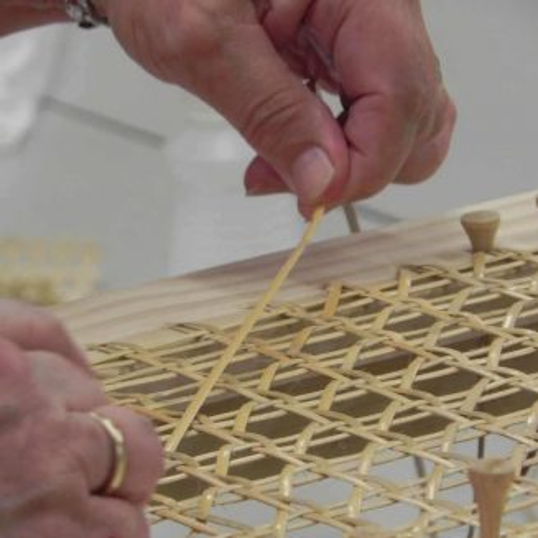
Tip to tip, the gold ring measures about 20 millimeters.
